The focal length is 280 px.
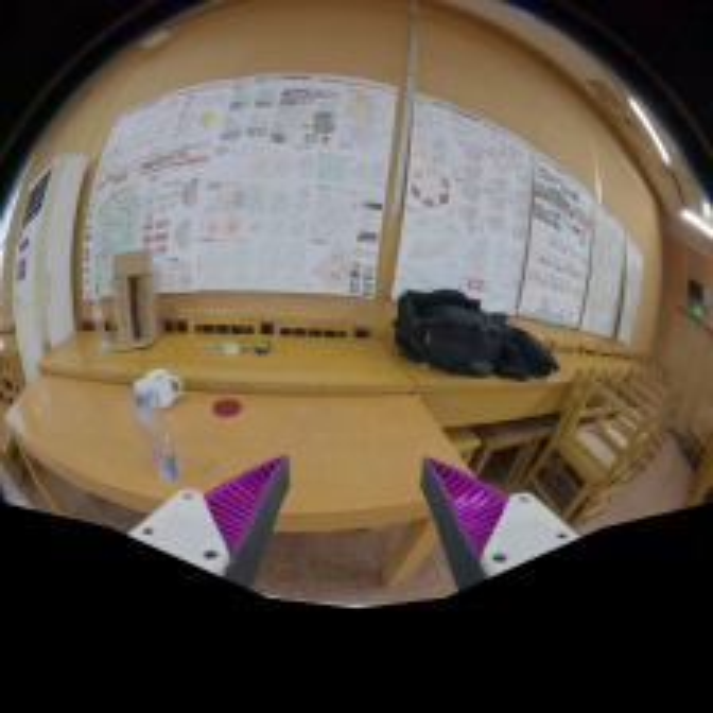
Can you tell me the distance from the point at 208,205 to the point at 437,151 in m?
1.125

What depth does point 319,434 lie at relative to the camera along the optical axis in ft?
2.350

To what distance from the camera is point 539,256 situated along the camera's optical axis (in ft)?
4.583

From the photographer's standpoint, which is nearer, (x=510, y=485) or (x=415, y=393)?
(x=415, y=393)

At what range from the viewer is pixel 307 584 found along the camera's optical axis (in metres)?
0.833

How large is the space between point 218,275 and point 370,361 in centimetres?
78.5

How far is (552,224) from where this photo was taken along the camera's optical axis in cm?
132.3

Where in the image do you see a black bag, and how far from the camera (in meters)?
(472, 335), 0.986 meters

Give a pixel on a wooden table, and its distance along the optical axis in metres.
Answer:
[335,447], 0.677 metres

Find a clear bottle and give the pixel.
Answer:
[167,450]

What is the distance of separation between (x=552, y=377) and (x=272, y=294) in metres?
1.462

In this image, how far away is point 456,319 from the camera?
97.1 centimetres

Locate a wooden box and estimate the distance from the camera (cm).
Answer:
(135,307), 93.3 cm

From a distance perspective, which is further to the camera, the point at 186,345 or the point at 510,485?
the point at 510,485

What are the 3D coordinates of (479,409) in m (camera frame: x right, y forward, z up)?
(0.515, 1.083, -0.225)

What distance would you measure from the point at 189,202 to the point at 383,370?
1148 millimetres

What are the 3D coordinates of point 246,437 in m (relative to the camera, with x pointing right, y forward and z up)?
(-0.283, 0.655, -0.211)

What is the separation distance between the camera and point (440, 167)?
3.620ft

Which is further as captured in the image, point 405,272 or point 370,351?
point 405,272

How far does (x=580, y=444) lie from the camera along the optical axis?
108.4 cm

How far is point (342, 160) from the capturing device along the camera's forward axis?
1021 millimetres
